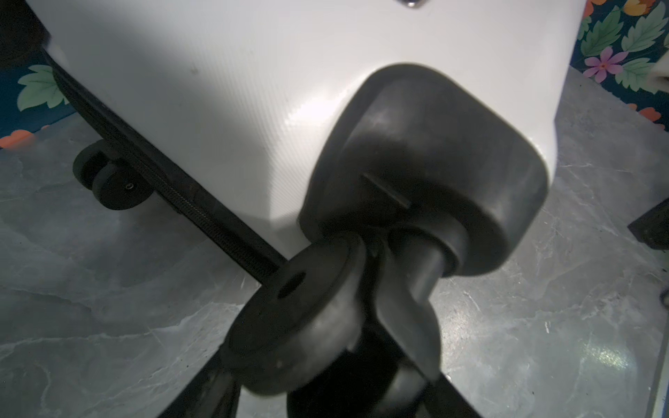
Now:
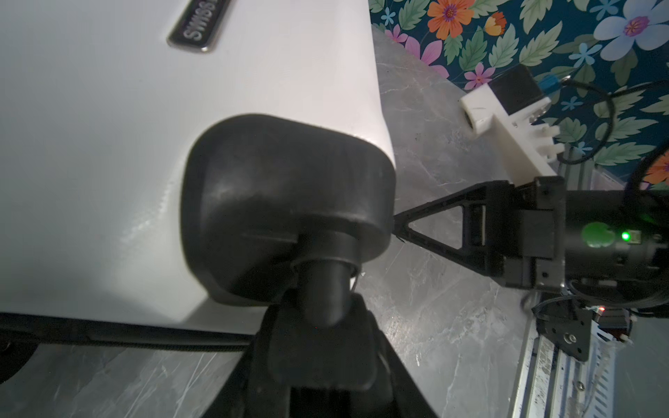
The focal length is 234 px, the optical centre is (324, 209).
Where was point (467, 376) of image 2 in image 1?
[601, 354]
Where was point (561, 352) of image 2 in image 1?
out of view
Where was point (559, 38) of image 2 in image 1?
out of view
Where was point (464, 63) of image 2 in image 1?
[587, 48]
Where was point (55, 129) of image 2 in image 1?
out of view
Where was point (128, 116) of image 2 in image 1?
out of view
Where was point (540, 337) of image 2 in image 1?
out of view
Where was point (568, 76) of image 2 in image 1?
out of view
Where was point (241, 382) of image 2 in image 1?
on the gripper
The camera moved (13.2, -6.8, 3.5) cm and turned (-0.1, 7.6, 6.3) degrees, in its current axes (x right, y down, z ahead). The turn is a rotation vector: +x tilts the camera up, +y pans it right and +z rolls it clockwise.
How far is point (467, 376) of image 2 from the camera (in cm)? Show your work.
In image 1: (601, 354)
Lens distortion: small, but non-square pixels can throw off triangulation
Depth ≈ 29.1 cm
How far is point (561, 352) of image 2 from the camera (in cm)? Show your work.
In image 1: out of view, so can't triangulate
Depth ≈ 32.8 cm
